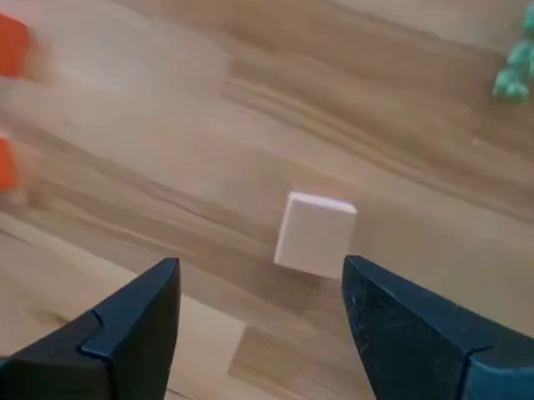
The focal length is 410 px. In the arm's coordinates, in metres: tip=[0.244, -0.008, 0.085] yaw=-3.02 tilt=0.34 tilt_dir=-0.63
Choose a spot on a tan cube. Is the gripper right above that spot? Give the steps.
Tan cube: pixel (315, 233)
Going straight down, the gripper lands at: (293, 225)
Offset right in the picture ≈ 0.010 m
Offset up in the picture ≈ -0.003 m
Picture right, in the arm's axes = (cos(yaw), sin(yaw)) = (cos(-3.02), sin(-3.02)) = (-0.993, -0.121)
Picture up, in the arm's axes = (-sin(yaw), cos(yaw)) = (0.121, -0.993)
Move = offset right × picture right + offset up × picture up = 0.010 × (-0.993, -0.121) + (-0.003) × (0.121, -0.993) = (-0.010, 0.002) m
Target = tip + move = (0.244, -0.008) + (-0.010, 0.002) = (0.234, -0.006) m
Distance to move = √((-0.010)² + 0.002²) = 0.010 m
Lined up (within 0.02 m)? 0.010 < 0.02, so yes
